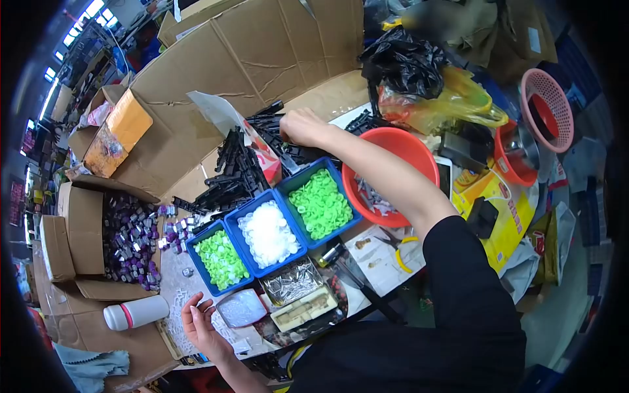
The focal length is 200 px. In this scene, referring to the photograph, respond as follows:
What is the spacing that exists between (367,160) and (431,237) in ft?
0.45

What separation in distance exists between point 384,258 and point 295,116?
13.13 inches

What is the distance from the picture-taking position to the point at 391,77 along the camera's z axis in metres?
0.40

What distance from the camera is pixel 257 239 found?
0.39 m

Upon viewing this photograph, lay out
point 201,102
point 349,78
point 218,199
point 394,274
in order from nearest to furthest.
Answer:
point 201,102 → point 394,274 → point 218,199 → point 349,78

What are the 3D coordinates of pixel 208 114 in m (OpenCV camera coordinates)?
(-0.244, -0.181, 0.394)

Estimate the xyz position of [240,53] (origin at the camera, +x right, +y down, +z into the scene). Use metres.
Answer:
(-0.153, -0.292, 0.327)

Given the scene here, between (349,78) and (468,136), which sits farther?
(349,78)

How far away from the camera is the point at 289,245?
37.6 cm

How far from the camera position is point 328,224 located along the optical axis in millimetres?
381

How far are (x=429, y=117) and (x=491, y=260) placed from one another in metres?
0.40

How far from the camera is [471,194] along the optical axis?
1.230ft

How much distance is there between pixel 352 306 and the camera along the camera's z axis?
1.215 feet

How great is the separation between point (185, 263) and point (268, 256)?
10.15 inches

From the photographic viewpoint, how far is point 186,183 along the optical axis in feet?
1.54

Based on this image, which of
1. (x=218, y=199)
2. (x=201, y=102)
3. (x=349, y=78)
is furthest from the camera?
(x=349, y=78)

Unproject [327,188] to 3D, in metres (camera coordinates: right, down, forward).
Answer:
(0.028, -0.007, 0.392)

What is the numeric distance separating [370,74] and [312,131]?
0.30 meters

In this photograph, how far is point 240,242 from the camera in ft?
1.24

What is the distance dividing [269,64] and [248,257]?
420 millimetres

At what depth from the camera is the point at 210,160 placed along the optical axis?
0.48 m

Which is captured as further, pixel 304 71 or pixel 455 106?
pixel 304 71
